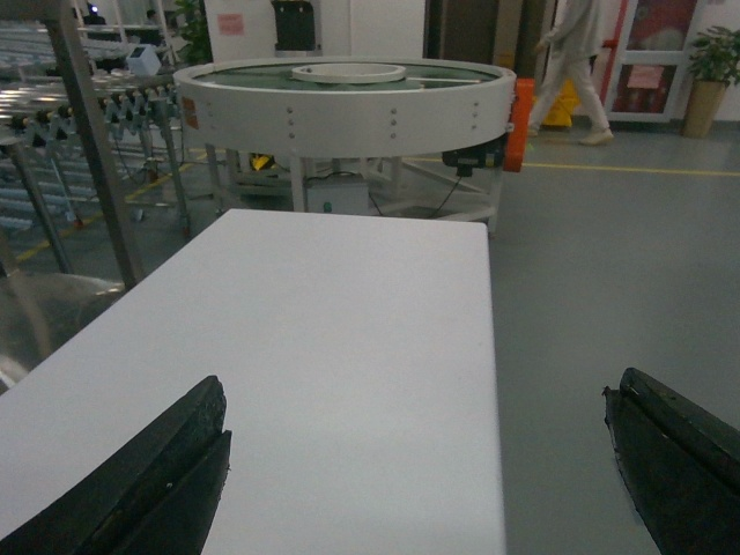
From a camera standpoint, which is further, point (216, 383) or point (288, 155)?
point (288, 155)

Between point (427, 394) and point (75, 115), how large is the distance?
3.187 feet

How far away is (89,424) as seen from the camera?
1.404 feet

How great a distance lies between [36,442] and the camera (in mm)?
412

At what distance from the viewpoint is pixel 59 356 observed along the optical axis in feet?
1.693

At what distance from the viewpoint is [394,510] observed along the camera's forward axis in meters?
0.350

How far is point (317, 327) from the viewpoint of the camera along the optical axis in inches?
22.28

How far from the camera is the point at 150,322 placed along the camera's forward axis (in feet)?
1.897

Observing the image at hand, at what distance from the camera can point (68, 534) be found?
61 mm

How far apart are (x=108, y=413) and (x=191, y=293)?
0.228 metres

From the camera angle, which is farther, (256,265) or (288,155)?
(288,155)

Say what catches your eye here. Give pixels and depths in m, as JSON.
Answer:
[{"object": "white table", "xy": [348, 348], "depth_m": 0.530}]

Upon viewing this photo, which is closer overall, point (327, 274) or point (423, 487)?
point (423, 487)

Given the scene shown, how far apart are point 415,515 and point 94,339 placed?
0.428m

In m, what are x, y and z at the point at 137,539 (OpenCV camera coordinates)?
(-0.037, 0.038, 0.070)

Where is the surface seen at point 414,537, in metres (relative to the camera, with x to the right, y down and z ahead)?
(0.024, 0.177, 0.332)

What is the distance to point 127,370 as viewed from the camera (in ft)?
1.630

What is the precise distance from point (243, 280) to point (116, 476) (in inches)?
24.42
